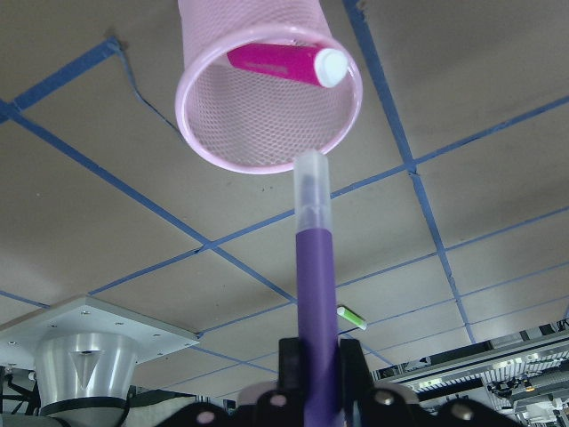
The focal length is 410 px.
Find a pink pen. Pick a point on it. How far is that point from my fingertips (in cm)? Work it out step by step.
Where the fingertips would meet: at (318, 363), depth ≈ 16.0 cm
Pink pen: at (316, 66), depth ≈ 16.1 cm
Forward = object depth − fingertip depth = 16.1 − 16.0 = 0.1 cm
Right of the fingertips ≈ -0.1 cm
Down from the fingertips ≈ -11.6 cm
Total distance = √(forward² + right² + down²) = √(0.1² + (-0.1)² + (-11.6)²) = 11.6 cm
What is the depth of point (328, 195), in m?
0.174
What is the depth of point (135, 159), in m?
0.346
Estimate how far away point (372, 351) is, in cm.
105.3
